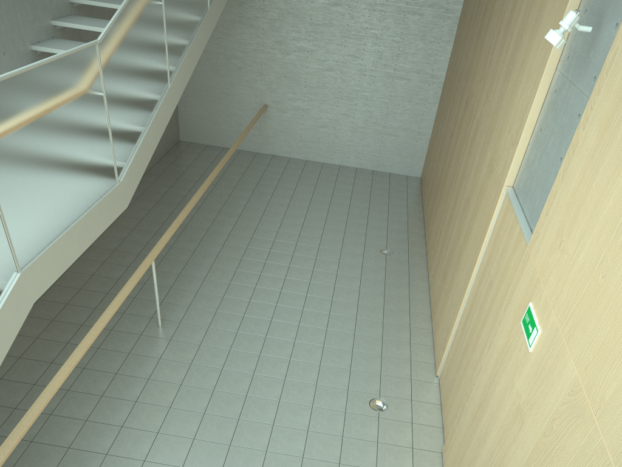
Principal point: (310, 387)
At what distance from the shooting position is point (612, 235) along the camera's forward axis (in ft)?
7.50

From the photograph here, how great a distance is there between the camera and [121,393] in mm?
4839

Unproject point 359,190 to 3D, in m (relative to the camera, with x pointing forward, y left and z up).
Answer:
(9.08, -0.85, 3.48)

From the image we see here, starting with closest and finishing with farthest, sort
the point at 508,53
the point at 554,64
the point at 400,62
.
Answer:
the point at 554,64 → the point at 508,53 → the point at 400,62

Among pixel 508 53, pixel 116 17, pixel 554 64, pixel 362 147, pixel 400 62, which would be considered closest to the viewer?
pixel 554 64

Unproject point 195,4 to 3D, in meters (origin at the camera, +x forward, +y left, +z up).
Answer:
(5.45, 1.22, 4.05)

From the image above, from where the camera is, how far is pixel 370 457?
180 inches

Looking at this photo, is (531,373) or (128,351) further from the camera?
(128,351)

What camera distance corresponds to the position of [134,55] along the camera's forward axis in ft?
14.0

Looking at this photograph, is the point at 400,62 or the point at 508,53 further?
the point at 400,62

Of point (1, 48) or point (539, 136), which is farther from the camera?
point (1, 48)

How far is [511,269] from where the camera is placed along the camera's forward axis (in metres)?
3.70

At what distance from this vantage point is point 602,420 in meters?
2.12

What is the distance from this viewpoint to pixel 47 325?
17.9ft

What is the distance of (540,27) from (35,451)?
5.13 metres

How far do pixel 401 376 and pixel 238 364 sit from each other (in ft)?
5.60

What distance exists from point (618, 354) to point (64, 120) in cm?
359

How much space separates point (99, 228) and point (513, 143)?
11.0ft

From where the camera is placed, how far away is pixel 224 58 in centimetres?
896

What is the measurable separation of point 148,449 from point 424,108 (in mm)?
7930

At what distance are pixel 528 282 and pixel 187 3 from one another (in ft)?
15.1

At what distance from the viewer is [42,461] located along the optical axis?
419 centimetres

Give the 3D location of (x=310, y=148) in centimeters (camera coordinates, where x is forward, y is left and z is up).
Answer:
(976, 2, 454)
